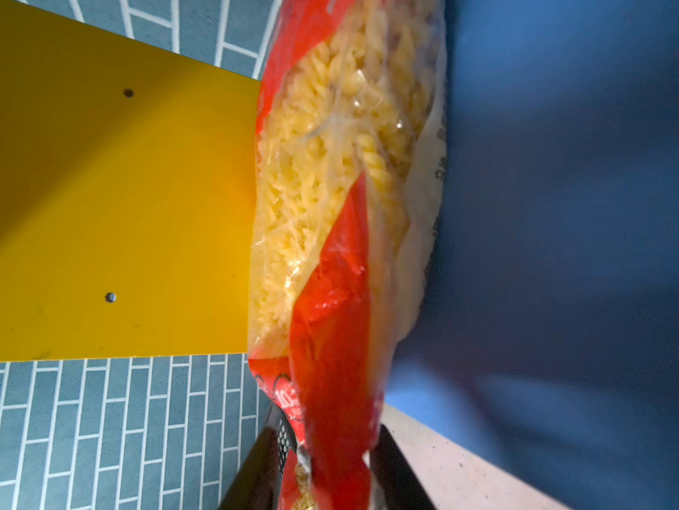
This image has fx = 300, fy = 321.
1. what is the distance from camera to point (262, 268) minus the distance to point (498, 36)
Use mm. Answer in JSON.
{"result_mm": 52}
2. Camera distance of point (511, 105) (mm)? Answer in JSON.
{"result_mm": 93}
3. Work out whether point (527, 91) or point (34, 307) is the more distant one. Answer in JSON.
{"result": "point (34, 307)"}
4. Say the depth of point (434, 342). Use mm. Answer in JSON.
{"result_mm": 110}
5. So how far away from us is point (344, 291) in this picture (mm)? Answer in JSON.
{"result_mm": 85}
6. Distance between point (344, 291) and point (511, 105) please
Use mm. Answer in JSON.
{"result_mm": 70}
